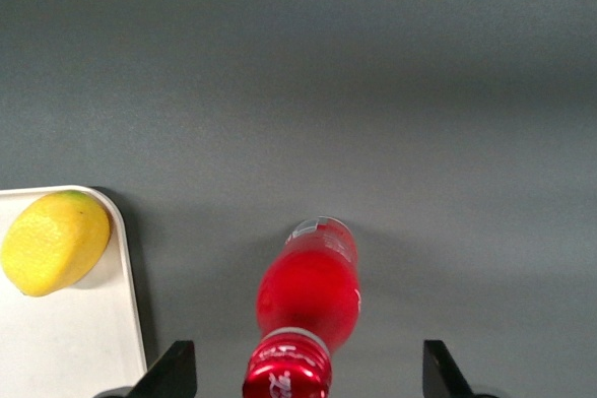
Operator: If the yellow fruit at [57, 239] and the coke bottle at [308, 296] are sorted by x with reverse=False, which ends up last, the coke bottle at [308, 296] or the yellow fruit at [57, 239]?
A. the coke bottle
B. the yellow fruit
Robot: A
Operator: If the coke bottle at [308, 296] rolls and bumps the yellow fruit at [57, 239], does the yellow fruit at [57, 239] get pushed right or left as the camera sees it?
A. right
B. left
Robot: B
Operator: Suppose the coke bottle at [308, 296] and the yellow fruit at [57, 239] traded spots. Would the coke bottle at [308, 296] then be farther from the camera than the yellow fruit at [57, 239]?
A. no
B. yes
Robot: B
